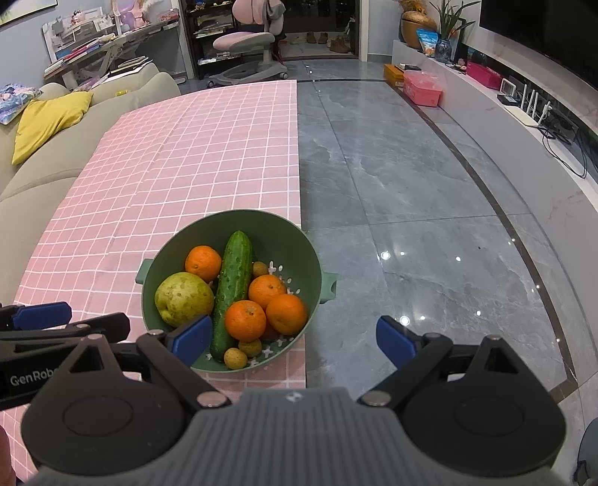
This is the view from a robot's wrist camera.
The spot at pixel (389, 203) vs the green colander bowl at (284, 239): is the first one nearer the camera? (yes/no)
no
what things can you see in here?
bowl of produce, tablecloth, sofa, cushion, desk chair, tv, plant
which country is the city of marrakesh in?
marrakesh is in morocco.
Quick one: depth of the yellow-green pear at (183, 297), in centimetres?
Around 26.9 cm.
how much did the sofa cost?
i can't tell the sofa's price from a photo.
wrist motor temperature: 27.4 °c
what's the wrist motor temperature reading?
27.4 °c
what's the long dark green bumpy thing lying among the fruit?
a cucumber
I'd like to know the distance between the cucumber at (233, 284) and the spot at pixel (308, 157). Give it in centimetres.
Looks like 104.2 cm.
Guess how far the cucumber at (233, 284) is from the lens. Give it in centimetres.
It's 31.6 cm away.
